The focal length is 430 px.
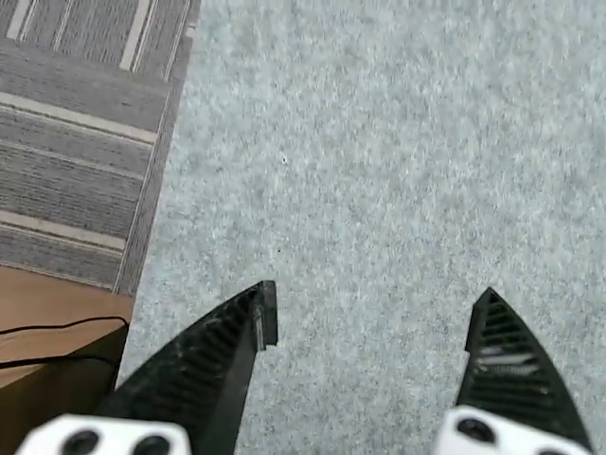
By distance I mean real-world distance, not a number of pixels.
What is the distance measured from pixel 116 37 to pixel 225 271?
928mm

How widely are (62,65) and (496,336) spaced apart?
107.9cm

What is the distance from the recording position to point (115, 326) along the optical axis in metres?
0.57

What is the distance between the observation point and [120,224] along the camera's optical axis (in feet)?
3.08

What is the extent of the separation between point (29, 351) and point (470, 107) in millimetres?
393

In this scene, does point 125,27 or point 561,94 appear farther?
point 125,27

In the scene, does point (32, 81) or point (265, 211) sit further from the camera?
point (32, 81)

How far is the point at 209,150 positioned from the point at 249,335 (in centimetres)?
14.3

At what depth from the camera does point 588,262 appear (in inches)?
9.91

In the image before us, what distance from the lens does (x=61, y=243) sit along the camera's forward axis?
92.4 centimetres

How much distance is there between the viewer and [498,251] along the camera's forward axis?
0.25 m

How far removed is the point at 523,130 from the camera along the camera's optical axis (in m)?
0.26

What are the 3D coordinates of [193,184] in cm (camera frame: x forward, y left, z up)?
(23.2, 5.3, 2.0)

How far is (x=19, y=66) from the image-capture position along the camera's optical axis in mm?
945

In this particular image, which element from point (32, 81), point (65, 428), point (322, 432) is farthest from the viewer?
point (32, 81)

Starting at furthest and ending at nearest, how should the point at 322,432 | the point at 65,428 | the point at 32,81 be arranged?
the point at 32,81, the point at 322,432, the point at 65,428

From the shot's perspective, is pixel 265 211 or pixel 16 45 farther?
pixel 16 45

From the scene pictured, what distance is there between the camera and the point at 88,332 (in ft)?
1.64

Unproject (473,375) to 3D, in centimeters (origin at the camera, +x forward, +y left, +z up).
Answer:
(9.1, -3.8, -3.2)

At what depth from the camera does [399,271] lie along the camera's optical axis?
0.24 metres

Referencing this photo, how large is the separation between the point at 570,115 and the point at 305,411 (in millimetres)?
230

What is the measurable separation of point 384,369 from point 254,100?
6.41 inches

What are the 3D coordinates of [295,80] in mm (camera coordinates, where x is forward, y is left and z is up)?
(242, -2, 80)
